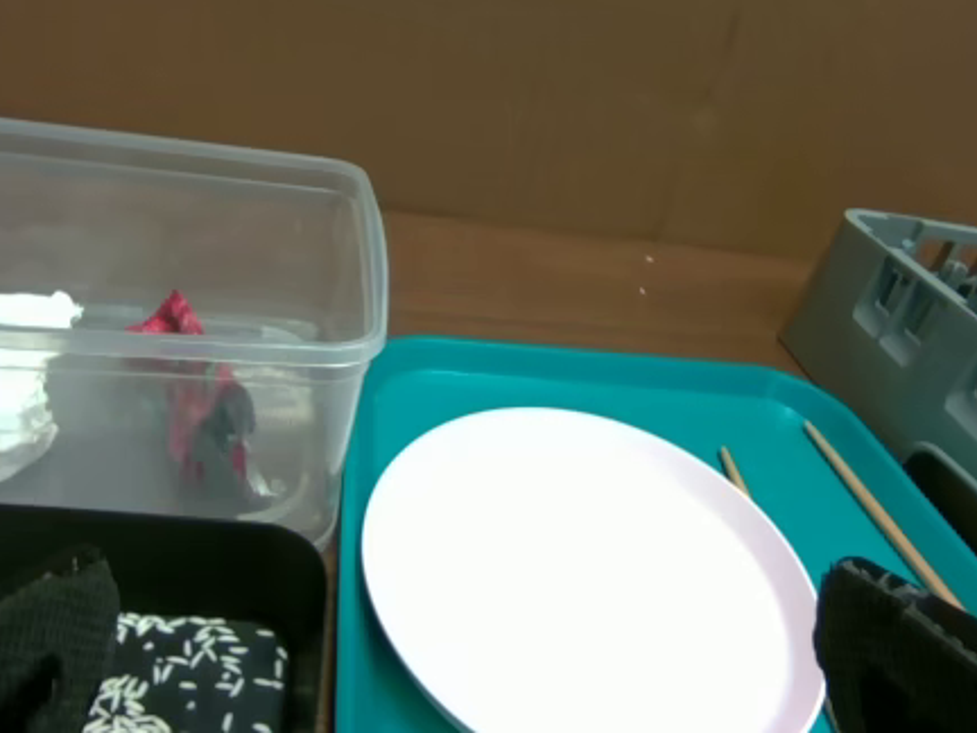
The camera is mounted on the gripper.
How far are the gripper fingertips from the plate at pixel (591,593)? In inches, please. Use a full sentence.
The gap from the gripper tips to the plate at pixel (591,593) is around 8.7 inches.
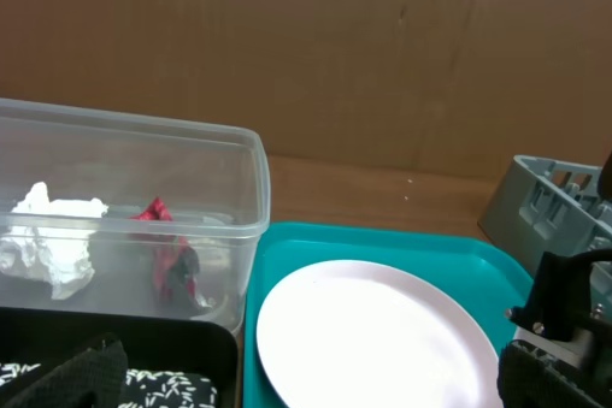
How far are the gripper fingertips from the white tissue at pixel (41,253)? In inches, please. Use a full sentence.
The gap from the gripper tips to the white tissue at pixel (41,253) is around 8.6 inches.
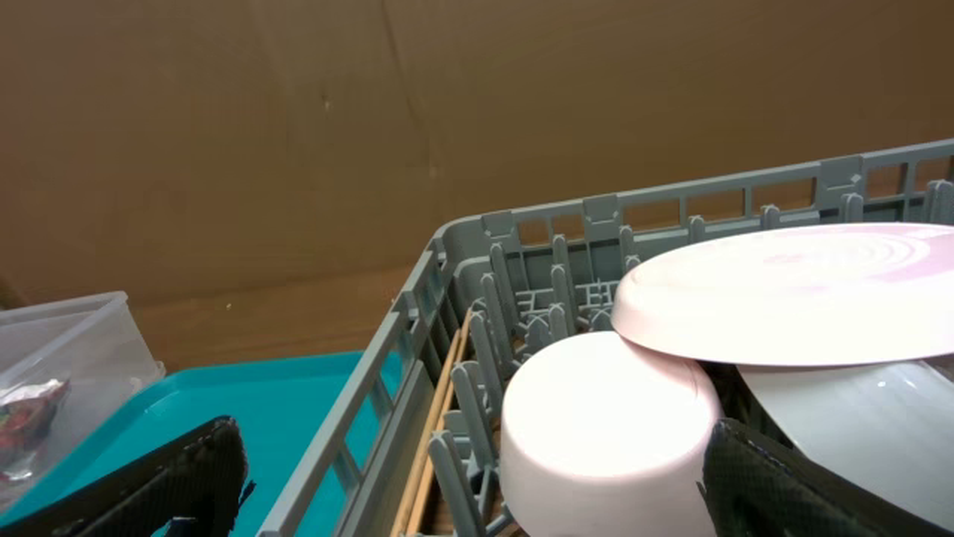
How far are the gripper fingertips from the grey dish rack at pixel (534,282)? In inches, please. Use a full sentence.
The gap from the gripper tips to the grey dish rack at pixel (534,282) is around 15.1 inches.
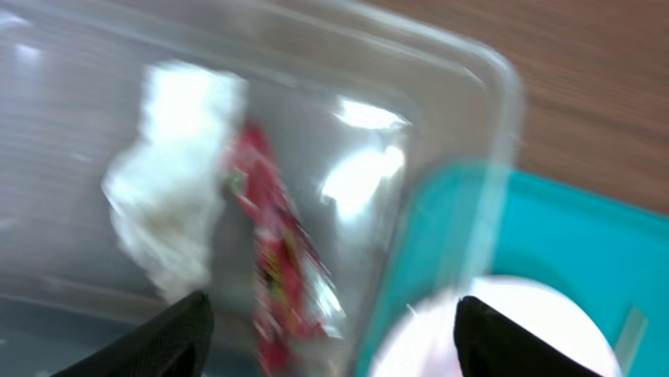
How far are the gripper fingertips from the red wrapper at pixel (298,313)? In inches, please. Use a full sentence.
The gap from the gripper tips to the red wrapper at pixel (298,313) is around 4.5 inches.
